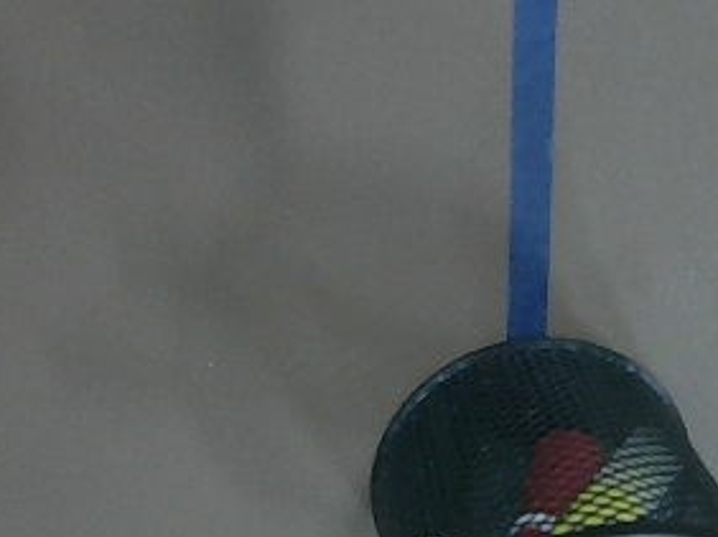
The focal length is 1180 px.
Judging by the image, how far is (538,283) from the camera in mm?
282

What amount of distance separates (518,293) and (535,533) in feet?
0.271

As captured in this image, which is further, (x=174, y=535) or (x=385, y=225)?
(x=174, y=535)

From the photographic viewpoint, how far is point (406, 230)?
0.277 m

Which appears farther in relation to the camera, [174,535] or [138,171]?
[174,535]

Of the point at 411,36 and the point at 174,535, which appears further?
the point at 174,535

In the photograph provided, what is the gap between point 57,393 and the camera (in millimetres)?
288

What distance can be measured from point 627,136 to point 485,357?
0.206ft

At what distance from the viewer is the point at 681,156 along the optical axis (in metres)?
0.273

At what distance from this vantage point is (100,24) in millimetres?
260

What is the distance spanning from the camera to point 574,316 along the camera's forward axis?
285mm

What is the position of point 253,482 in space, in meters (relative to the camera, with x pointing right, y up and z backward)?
(-0.026, -0.053, -0.297)

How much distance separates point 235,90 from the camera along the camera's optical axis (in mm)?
266

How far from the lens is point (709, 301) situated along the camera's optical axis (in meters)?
0.285

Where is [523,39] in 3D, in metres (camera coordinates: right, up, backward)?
(0.037, 0.052, -0.263)

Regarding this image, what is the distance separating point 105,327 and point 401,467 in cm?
7.6

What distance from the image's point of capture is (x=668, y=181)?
0.902 feet

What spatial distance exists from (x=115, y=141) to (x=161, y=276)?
3.3cm

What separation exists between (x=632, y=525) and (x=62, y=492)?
0.151m

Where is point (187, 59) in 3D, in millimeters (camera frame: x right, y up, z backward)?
(-37, 45, -263)

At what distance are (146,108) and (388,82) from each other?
5.3 cm
